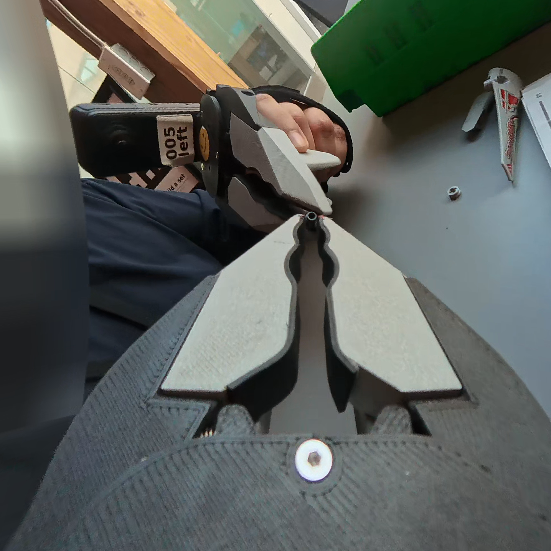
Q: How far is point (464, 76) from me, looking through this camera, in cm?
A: 23.6cm.
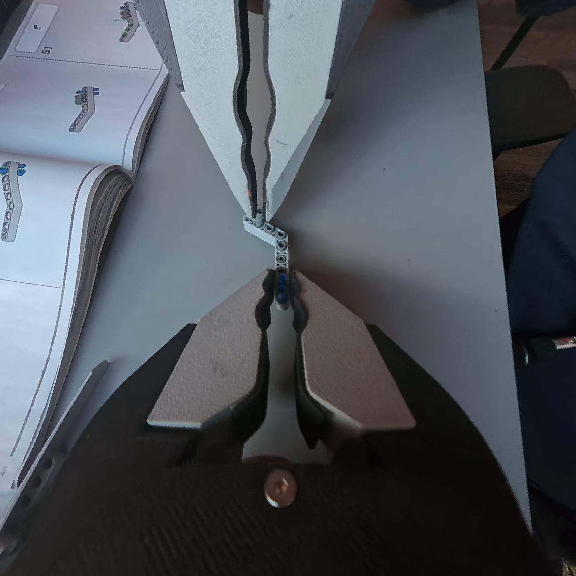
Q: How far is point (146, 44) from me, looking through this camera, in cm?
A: 21.6cm.
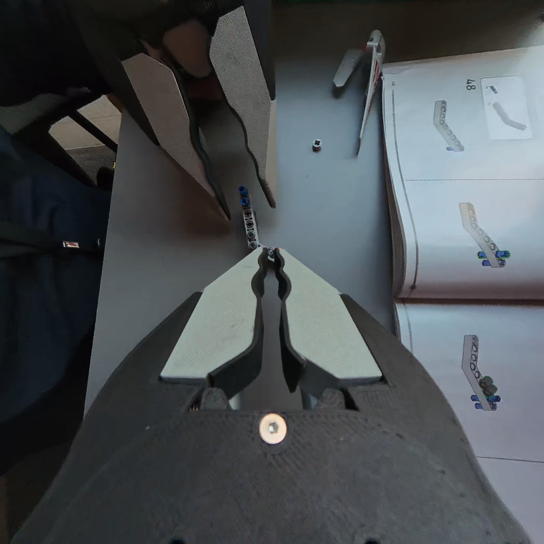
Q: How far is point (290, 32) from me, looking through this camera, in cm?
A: 21.1cm.
